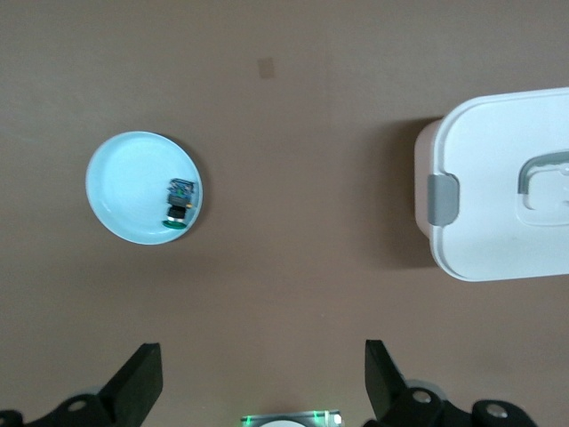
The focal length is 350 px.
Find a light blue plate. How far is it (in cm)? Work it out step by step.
Pixel: (131, 169)
Endpoints: (86, 188), (202, 188)
Size in the image = 202 - 86 = 116 px
Real size ≈ 18.7 cm
Distance = focal length * real size / size in the image = 350 * 18.7 / 116 = 56.4 cm
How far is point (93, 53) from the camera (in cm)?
52.3
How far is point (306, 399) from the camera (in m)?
0.669
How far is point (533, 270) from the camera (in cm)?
44.3
